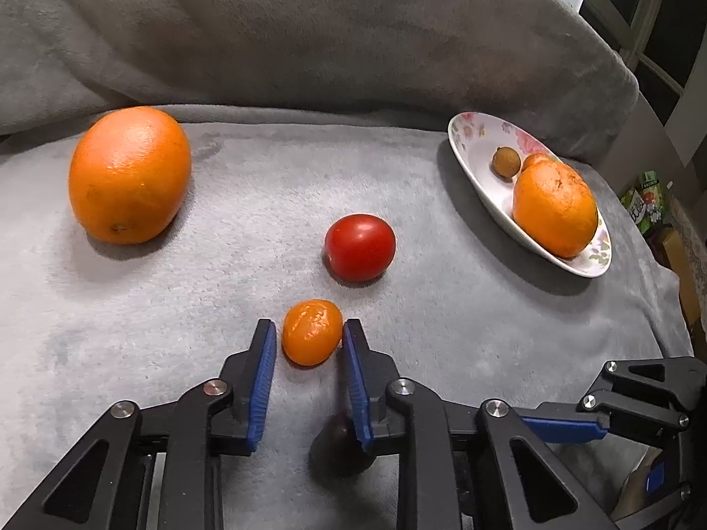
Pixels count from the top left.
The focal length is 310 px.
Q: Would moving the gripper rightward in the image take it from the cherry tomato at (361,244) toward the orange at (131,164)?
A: no
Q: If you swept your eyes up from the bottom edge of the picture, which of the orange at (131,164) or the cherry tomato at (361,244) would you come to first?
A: the cherry tomato
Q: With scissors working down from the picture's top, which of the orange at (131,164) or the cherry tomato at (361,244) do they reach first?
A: the orange
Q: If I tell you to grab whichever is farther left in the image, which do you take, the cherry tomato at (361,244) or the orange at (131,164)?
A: the orange
